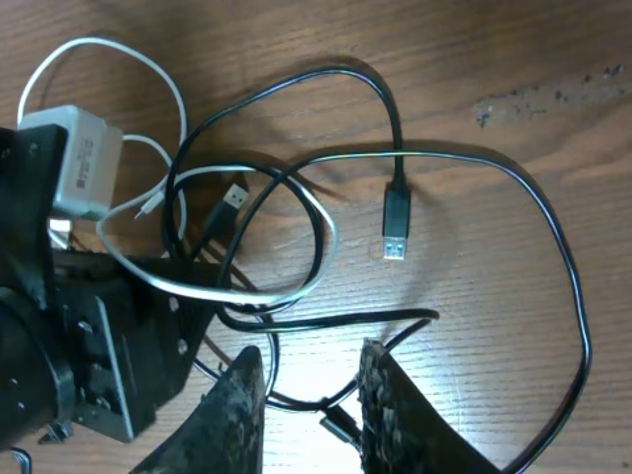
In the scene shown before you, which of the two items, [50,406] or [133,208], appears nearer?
[50,406]

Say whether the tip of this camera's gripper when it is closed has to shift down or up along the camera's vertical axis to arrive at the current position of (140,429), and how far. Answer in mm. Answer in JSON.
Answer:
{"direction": "down", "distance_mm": 40}

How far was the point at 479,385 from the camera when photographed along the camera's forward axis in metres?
0.253

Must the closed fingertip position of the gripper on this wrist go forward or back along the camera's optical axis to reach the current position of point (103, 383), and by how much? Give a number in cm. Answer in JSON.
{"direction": "forward", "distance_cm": 6.4}

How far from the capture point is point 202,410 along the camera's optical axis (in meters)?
0.067

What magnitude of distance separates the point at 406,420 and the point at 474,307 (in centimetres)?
20.2

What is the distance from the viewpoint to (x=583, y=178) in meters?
0.231

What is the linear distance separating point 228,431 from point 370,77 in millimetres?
224

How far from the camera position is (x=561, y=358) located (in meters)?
0.243

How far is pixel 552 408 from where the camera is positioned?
247 mm

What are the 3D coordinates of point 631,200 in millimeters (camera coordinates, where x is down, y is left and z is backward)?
(-19, -165, -228)

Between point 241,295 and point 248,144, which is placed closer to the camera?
point 241,295

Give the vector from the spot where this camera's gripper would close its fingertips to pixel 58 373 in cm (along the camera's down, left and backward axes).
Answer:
(1.6, 9.3, -6.0)

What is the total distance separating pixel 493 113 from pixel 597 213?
7.7 centimetres

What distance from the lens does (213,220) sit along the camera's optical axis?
0.263 metres

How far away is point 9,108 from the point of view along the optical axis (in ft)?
0.971

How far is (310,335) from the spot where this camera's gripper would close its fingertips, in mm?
177

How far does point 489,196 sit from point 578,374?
111 millimetres

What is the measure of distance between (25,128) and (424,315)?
0.721ft

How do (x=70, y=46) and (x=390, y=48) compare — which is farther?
(x=70, y=46)

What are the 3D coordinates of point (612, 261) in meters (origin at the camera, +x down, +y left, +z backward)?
(0.013, -0.159, -0.233)

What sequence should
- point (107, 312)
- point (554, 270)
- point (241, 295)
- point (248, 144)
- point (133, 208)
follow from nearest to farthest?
1. point (107, 312)
2. point (241, 295)
3. point (554, 270)
4. point (248, 144)
5. point (133, 208)

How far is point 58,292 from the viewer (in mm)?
160

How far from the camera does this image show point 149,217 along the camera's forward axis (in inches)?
11.15

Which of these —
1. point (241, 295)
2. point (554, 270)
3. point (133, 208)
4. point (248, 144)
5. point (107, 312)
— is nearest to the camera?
point (107, 312)

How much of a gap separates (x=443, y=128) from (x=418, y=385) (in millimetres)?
152

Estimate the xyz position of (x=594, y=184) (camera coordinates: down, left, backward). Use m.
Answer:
(-0.028, -0.148, -0.231)
